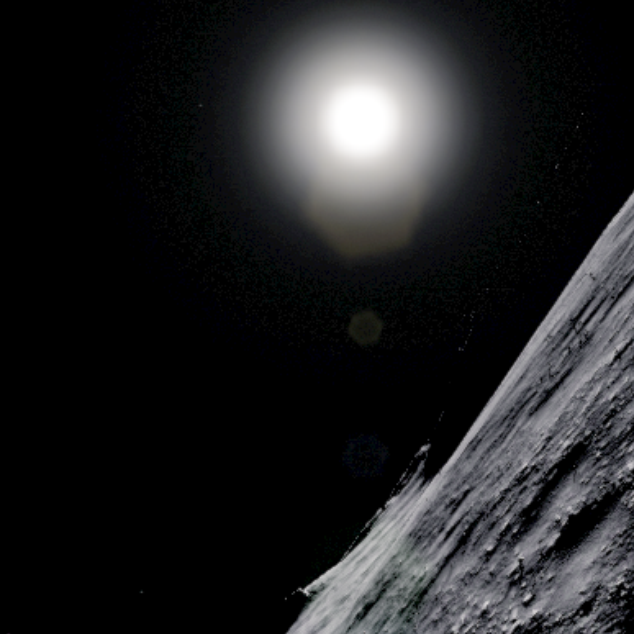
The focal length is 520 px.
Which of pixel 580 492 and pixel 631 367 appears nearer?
pixel 580 492

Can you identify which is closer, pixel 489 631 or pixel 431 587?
pixel 489 631

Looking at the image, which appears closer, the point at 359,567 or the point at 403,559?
the point at 403,559

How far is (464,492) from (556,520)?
490 centimetres

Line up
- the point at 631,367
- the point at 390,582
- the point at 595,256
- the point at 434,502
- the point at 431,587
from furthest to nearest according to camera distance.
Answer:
the point at 595,256 → the point at 434,502 → the point at 390,582 → the point at 431,587 → the point at 631,367

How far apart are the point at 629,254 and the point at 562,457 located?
560cm

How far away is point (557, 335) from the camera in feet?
32.7

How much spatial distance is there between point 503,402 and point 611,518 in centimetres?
866

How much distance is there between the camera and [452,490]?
9.61 meters

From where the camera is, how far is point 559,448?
180 inches

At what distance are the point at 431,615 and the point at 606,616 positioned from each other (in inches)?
121

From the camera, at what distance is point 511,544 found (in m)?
3.99

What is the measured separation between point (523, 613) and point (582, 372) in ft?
11.9

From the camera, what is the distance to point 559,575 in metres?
2.91

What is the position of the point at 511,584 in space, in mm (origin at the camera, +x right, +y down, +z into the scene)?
(1418, 1933, 3456)

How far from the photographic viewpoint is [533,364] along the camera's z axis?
34.3 feet

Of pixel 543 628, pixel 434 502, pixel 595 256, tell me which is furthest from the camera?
pixel 595 256

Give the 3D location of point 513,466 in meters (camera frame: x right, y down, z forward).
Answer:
(2.39, 1.81, 5.94)

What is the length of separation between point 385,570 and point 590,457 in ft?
30.5

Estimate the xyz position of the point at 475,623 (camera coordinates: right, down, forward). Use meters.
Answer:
(1.20, 2.30, 3.57)

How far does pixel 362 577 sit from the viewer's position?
141ft

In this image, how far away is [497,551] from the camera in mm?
4238

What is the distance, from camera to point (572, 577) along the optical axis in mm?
2754
